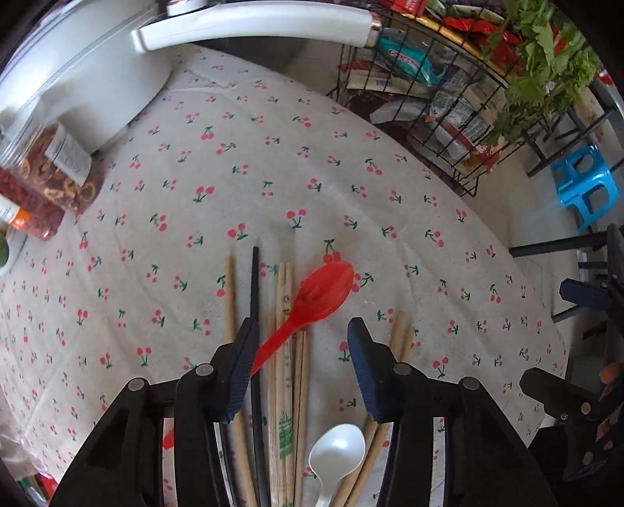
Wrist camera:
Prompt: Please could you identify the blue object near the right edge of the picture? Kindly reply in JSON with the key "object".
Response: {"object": "plastic stool"}

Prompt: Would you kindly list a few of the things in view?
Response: Spoons, chopsticks, jars, a wire basket, a stool

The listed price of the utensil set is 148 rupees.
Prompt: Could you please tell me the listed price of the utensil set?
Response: The utensil set is listed at 148 rupees.

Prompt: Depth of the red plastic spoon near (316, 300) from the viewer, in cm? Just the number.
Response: 15.2

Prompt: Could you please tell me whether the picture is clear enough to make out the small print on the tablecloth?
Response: Yes, it's reasonably clear.

